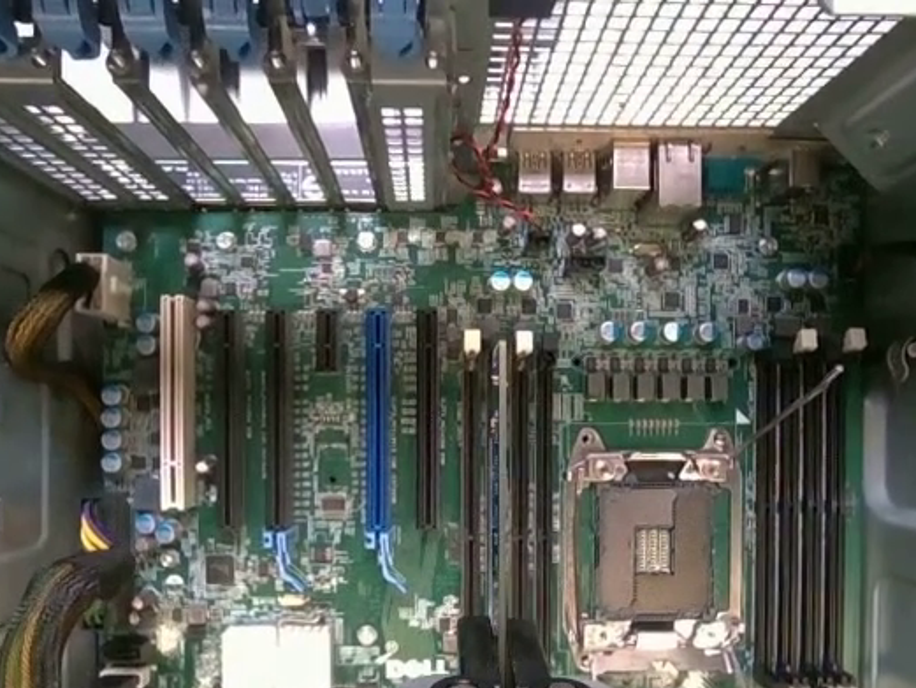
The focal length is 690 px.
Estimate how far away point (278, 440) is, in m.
0.28
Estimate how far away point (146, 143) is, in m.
0.22
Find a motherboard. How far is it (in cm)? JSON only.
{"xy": [322, 493], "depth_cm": 29.1}
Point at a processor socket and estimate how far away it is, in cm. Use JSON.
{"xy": [653, 546], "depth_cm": 29.1}
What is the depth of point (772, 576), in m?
0.29
